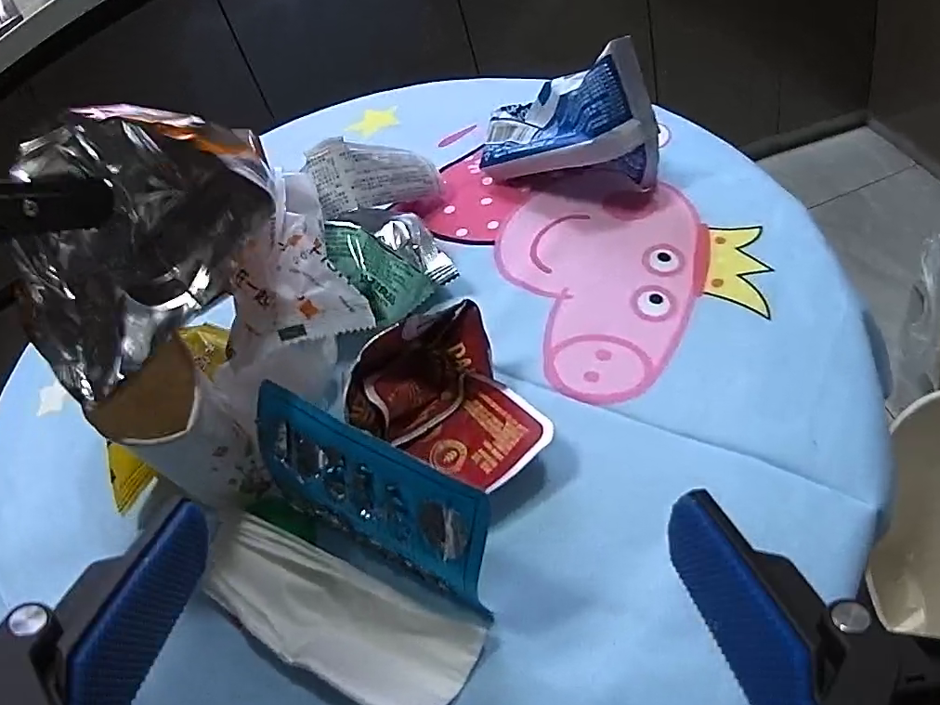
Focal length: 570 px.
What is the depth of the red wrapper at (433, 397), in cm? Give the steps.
Physical span ≈ 6.9 cm
Edges: (391, 328), (490, 488)
Span in the image = √((490 − 391)² + (488 − 328)²) = 188 px
Distance = focal length × physical span / span in the image = 570 × 6.9 / 188 = 20.9 cm
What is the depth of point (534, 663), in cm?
16.4
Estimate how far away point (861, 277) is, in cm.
87.4
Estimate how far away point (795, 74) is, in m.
1.002
